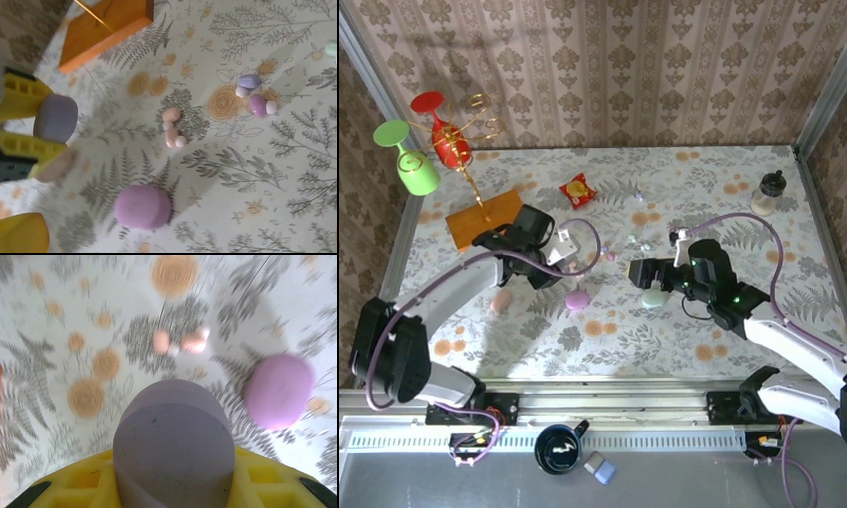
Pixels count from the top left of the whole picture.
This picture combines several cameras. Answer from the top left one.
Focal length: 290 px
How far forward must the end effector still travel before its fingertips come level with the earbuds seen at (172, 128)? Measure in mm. 210 mm
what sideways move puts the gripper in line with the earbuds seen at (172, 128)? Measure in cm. left: 1.8 cm
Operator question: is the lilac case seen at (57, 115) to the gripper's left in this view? yes
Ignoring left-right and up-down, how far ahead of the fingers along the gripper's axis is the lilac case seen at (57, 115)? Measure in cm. 15.2 cm
